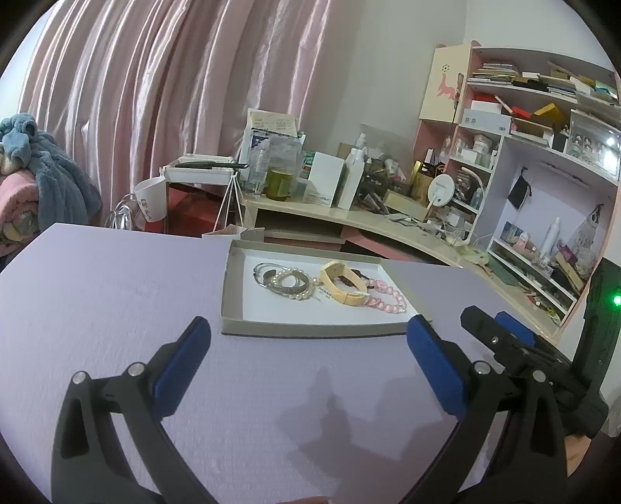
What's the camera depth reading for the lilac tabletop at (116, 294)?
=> about 0.233 metres
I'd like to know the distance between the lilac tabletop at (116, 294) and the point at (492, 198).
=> about 1.262 metres
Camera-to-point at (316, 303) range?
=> about 0.338 metres
